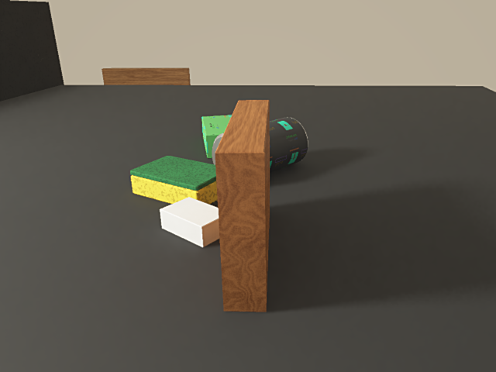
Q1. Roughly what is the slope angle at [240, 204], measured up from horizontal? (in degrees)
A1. 90 deg

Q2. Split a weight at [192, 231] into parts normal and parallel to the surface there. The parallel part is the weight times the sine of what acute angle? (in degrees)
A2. 90 deg

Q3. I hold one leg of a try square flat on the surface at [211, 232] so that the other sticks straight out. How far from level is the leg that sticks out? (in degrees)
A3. 0 deg

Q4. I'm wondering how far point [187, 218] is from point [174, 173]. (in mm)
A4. 104 mm

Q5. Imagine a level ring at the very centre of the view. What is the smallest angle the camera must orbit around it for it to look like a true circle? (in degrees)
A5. 68 deg

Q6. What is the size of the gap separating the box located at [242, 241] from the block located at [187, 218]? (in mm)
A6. 6 mm

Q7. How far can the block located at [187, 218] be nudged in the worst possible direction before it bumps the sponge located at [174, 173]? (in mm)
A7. 10 mm

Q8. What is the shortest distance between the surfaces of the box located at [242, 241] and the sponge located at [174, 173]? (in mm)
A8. 39 mm

